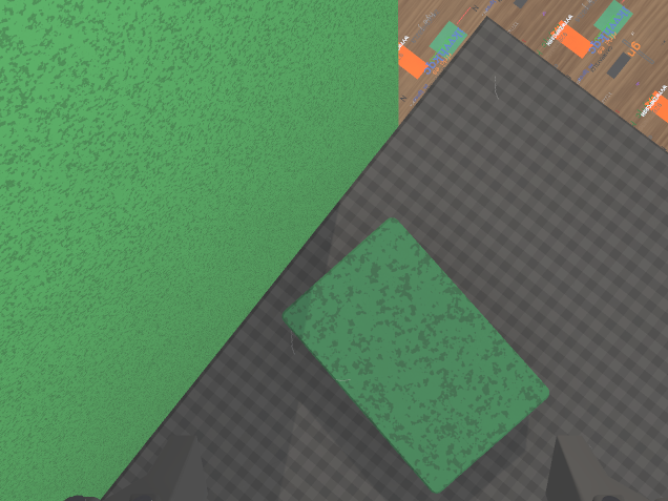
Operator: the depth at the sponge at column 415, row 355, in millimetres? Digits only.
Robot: 242
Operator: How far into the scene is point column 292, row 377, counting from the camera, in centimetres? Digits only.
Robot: 28.0
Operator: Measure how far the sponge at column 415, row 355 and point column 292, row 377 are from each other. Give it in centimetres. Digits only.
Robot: 7.0
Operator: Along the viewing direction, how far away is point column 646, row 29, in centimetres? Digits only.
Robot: 92.9
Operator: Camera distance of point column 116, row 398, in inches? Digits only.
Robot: 17.8
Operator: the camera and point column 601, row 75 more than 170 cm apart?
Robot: no
